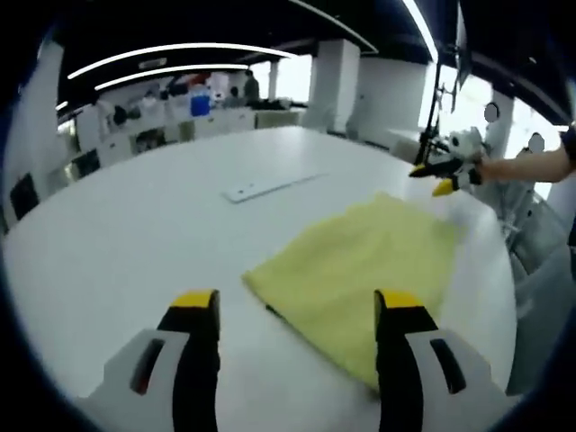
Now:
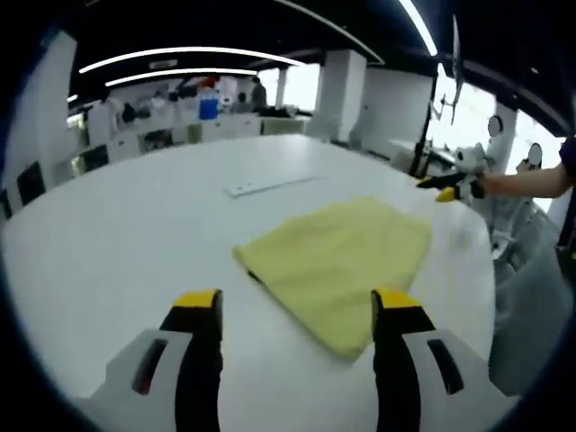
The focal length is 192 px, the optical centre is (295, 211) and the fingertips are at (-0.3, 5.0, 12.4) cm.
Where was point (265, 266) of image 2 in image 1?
[282, 295]
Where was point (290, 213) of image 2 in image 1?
[303, 221]
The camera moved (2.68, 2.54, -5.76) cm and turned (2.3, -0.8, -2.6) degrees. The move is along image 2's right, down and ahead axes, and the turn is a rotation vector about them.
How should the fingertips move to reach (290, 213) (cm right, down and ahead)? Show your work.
Match in image 1: (303, 221)
Lens distortion: small
With the camera's turn undone = (303, 221) rotated by (-2.3, 0.8, 2.6) degrees = (305, 229)
Shift in y = 229 - 213 = 16 px
Pixels from centre = 229 - 211 = 18 px
Depth = (focal length × move down - pixels from centre × move ahead) / shift = (192 × 2.54 - 18 × (-5.76)) / 16 = (487.68 - (-103.68)) / 16 = 591.36 / 16 = 37.0 cm
Right of the camera = (x - centre x) × depth / focal length = (290 - 295) × 37.0 / 192 = -1.0 cm
Down from the camera = (y - centre y) × depth / focal length = (213 - 211) × 37.0 / 192 = 0.4 cm
Offset = (right, down, depth) - fingertips = (-1.0, 0.4, 37.0) - (-0.3, 5.0, 12.4) = (-0.7, -4.6, 24.6) cm
Would the fingertips close on that exact spot? no
